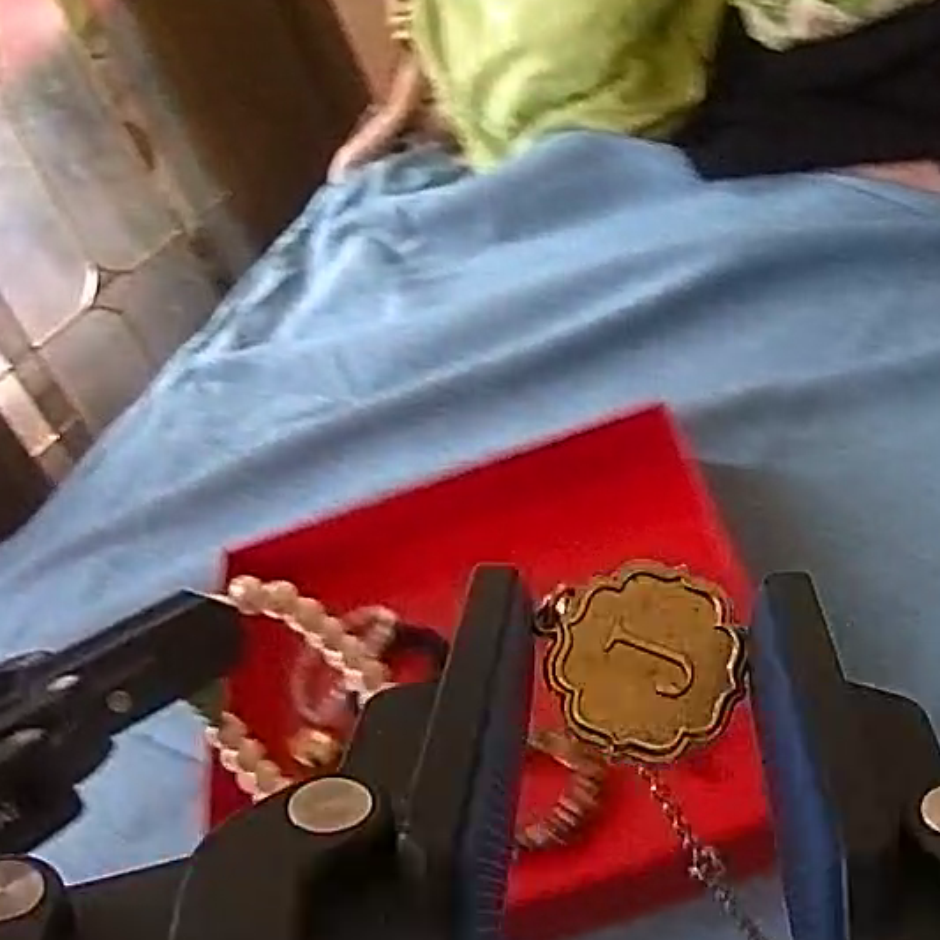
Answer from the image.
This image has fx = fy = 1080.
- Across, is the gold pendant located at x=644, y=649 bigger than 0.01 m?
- yes
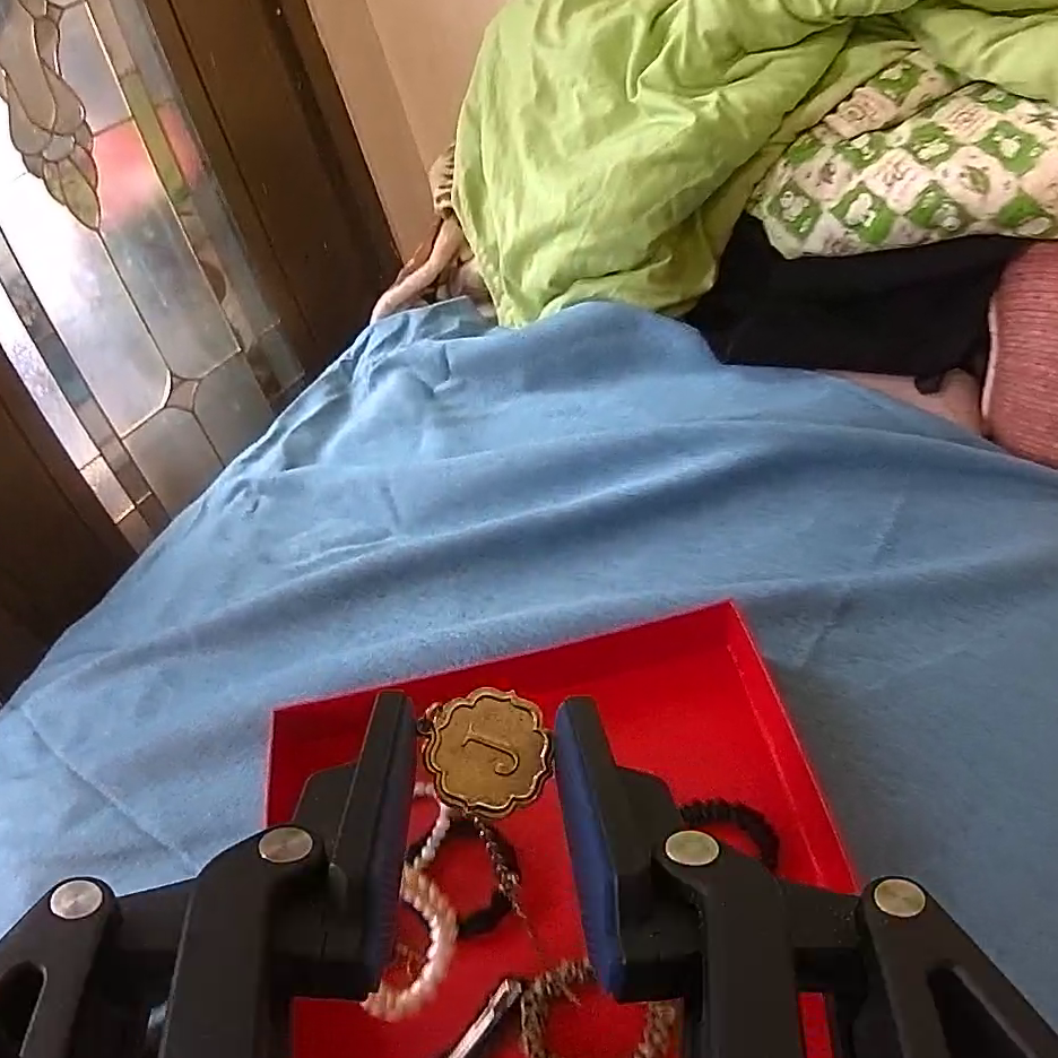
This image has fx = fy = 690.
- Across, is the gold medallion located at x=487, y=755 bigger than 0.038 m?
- no
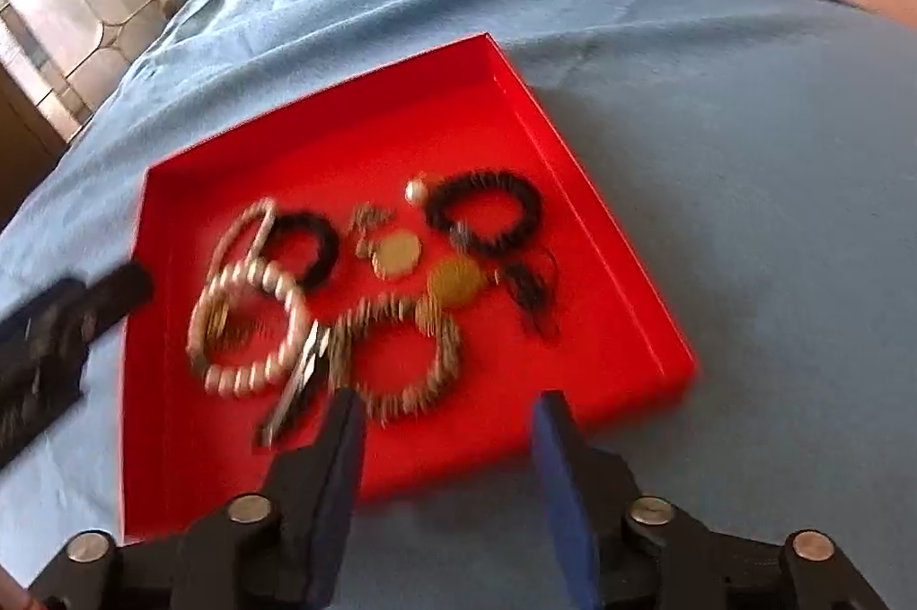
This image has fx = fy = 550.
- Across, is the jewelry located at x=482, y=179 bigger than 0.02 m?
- yes
